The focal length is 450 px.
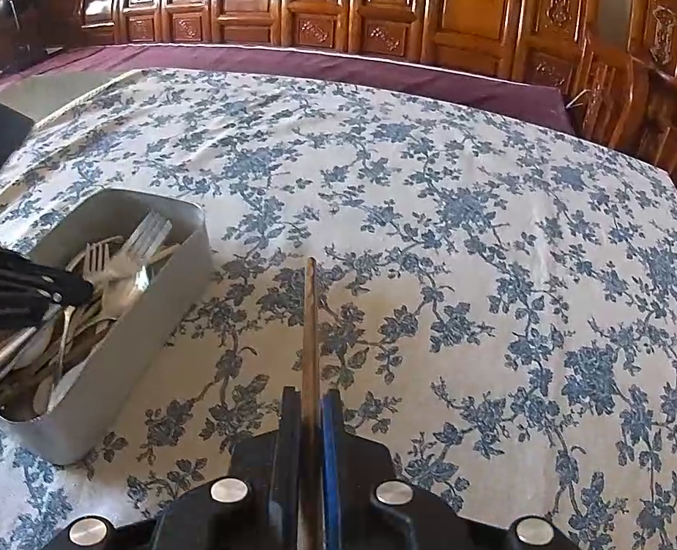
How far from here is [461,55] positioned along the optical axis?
45.30 inches

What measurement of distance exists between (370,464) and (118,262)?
294 mm

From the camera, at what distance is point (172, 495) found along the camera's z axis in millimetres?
219

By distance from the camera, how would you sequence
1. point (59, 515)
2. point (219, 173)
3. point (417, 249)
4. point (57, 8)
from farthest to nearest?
point (57, 8)
point (219, 173)
point (417, 249)
point (59, 515)

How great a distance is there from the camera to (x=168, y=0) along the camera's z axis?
1.34 m

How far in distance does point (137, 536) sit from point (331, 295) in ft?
0.91

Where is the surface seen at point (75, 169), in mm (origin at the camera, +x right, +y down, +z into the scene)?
(-325, -136, 483)

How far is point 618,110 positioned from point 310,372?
83.2 centimetres

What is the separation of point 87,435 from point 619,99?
3.005ft

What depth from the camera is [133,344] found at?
0.26 m

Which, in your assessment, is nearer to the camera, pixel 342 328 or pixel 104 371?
pixel 104 371

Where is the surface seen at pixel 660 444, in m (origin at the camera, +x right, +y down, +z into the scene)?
(0.235, 0.118, 0.247)

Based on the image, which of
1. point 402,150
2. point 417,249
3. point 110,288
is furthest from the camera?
point 402,150

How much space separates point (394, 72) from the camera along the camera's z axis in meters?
1.08

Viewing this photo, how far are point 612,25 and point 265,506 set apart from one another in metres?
1.43

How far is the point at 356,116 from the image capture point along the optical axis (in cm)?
59.3

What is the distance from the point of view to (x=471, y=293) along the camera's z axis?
0.35 metres

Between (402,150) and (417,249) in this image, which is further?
(402,150)

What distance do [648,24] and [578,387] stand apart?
48.63 inches

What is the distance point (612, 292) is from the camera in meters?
0.36

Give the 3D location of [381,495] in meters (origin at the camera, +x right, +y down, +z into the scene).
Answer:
(0.008, 0.041, 0.076)

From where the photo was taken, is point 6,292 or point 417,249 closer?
point 6,292

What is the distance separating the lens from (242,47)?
1281 millimetres
